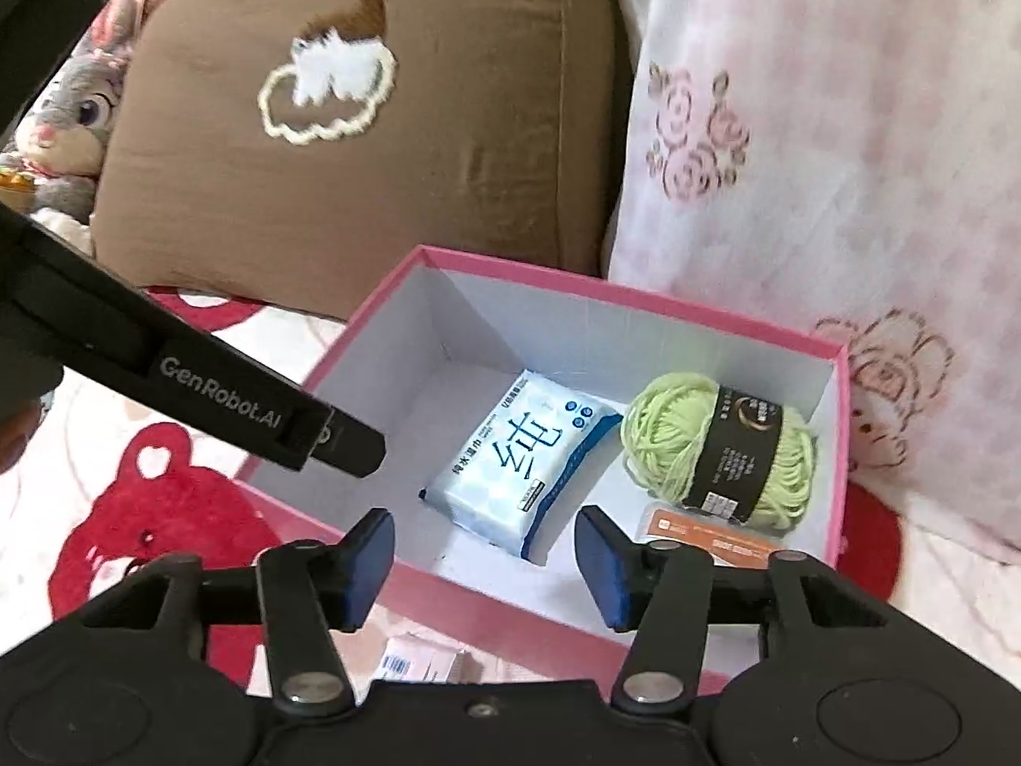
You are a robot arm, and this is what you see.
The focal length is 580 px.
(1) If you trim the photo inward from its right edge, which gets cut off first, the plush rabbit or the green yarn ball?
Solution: The green yarn ball.
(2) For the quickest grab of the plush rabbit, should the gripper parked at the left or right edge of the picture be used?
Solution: Left.
